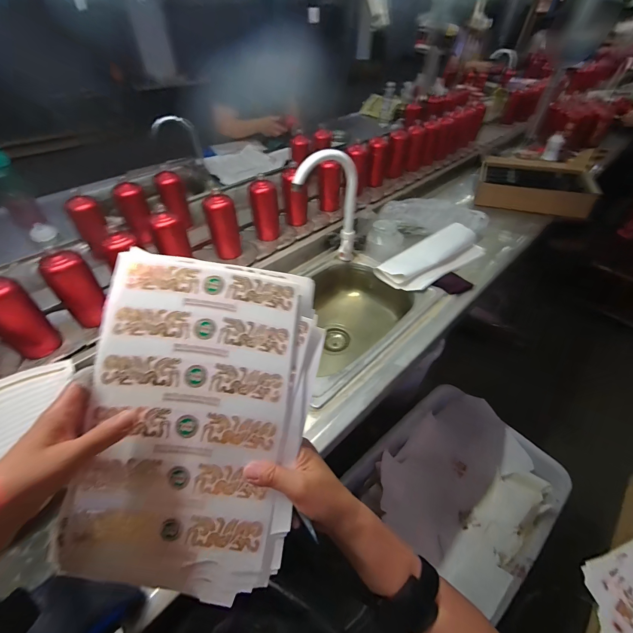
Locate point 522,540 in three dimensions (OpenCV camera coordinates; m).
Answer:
(0.541, 0.587, 0.833)

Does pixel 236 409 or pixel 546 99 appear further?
pixel 546 99

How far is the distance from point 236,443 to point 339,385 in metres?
0.34

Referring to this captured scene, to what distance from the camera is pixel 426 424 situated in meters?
1.11

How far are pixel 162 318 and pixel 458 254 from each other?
2.859 ft

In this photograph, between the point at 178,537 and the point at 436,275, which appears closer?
the point at 178,537

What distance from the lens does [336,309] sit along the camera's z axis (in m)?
0.94

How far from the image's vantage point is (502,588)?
28.84 inches

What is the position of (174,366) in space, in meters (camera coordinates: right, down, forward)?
(-0.142, 0.050, 0.318)

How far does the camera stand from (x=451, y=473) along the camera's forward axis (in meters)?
1.03

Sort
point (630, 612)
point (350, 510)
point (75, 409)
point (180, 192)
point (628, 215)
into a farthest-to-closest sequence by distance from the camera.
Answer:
point (628, 215), point (180, 192), point (630, 612), point (350, 510), point (75, 409)

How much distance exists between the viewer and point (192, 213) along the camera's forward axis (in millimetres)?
1125

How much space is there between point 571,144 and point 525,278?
86.5 cm

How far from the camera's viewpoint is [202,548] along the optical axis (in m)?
0.31

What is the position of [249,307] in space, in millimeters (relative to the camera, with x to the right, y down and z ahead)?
(-73, -10, 346)

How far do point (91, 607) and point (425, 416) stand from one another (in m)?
0.99

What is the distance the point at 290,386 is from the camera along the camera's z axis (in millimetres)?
336

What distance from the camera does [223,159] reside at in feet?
5.34

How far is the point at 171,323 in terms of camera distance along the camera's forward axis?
0.33 m

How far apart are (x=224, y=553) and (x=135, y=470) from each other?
119 millimetres

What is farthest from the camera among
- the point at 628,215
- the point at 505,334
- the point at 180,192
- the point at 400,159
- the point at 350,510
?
the point at 628,215

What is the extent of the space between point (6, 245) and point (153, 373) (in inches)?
51.41
